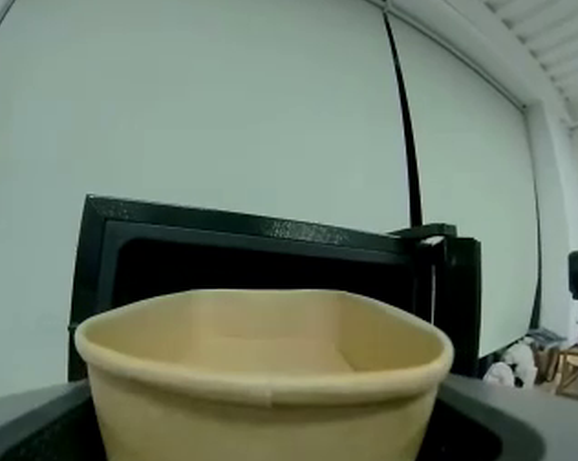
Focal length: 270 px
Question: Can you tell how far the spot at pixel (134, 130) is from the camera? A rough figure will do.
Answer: about 0.74 meters

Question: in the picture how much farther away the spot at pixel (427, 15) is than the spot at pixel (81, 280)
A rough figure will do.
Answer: about 1.24 meters

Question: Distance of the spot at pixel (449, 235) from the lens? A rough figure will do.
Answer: about 0.29 meters

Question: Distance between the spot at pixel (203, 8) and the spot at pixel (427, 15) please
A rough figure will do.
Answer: about 1.38 meters

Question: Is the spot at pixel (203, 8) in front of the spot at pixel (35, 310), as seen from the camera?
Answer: no

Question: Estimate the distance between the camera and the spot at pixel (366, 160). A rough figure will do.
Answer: about 1.08 meters

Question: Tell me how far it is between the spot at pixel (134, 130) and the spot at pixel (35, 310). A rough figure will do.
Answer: about 0.60 meters

